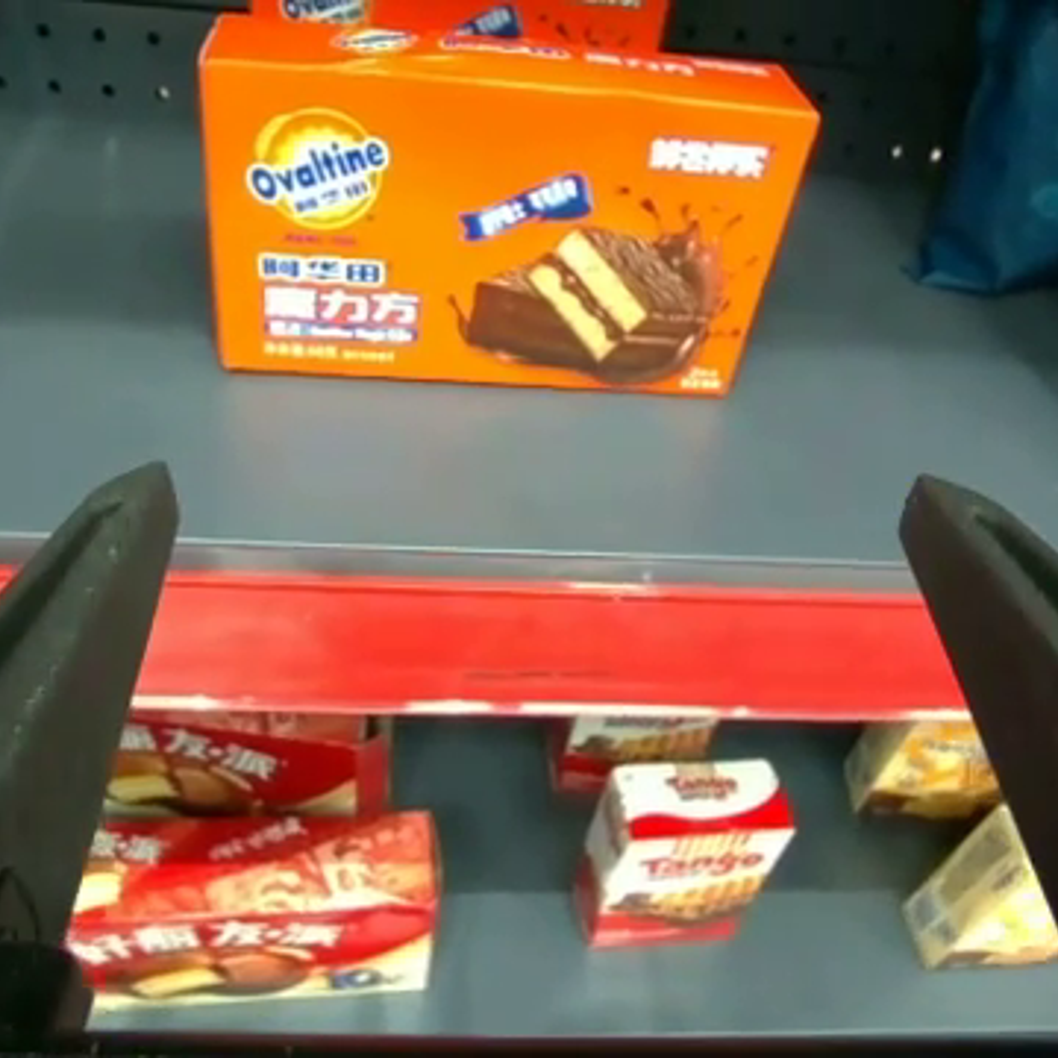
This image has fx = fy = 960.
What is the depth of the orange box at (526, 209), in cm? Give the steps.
True span ≈ 17.3 cm
Opposite edges: (211, 191), (783, 224)
Apparent span = √((783 - 211)² + (224 - 191)²) = 573 px
Distance = focal length · true span / apparent span = 960 · 17.3 / 573 = 29.0 cm
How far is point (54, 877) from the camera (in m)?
0.09
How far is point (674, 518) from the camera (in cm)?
29.0
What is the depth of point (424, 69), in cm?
26.6
